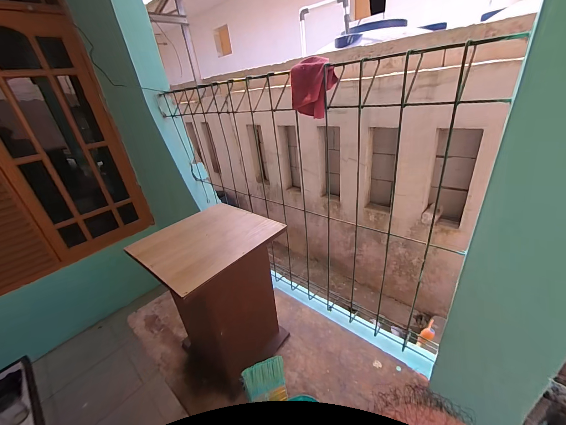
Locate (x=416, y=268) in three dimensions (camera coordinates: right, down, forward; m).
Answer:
(1.021, 0.426, 1.865)

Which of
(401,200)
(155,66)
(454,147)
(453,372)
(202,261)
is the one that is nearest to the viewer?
(202,261)

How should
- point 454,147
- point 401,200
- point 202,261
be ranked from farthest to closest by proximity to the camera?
point 401,200 → point 454,147 → point 202,261

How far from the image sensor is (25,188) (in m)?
1.877

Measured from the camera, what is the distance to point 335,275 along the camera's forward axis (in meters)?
2.398

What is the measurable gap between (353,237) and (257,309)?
1620 millimetres

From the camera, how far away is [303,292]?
119.6cm

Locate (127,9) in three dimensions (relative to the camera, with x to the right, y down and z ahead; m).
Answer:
(-0.743, -0.969, 1.164)

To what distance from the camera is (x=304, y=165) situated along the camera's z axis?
2.144m

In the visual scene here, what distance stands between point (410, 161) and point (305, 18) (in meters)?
1.478

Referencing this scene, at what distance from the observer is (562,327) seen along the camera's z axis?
0.468 meters

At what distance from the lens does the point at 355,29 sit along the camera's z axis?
2007 mm

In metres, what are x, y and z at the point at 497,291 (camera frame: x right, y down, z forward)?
(0.451, 0.167, 0.513)

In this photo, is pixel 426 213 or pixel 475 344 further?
pixel 426 213

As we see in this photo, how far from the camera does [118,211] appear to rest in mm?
2133

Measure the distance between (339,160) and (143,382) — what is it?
2141 millimetres

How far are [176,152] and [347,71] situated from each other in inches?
51.82

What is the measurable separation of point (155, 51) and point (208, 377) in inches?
60.41

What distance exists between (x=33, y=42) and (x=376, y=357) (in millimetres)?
2694

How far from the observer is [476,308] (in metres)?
0.550

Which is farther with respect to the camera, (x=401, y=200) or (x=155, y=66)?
(x=401, y=200)

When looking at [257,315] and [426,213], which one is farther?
[426,213]

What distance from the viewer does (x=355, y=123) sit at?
5.570 ft
